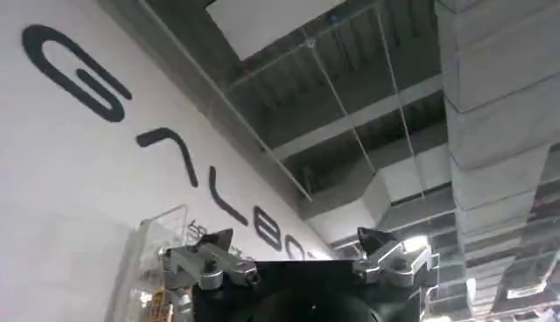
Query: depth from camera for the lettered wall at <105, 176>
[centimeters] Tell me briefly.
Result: In camera coordinates, the lettered wall at <105, 176> has a depth of 109.9 cm.
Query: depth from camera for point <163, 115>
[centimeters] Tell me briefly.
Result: In camera coordinates, point <163, 115> has a depth of 153.5 cm.
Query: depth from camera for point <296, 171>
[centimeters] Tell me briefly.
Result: In camera coordinates, point <296, 171> has a depth of 284.8 cm.
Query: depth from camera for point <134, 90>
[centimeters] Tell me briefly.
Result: In camera coordinates, point <134, 90> has a depth of 140.8 cm.
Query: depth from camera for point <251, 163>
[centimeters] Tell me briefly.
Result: In camera coordinates, point <251, 163> has a depth of 223.7 cm.
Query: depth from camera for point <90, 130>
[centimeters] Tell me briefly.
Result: In camera coordinates, point <90, 130> has a depth of 111.1 cm.
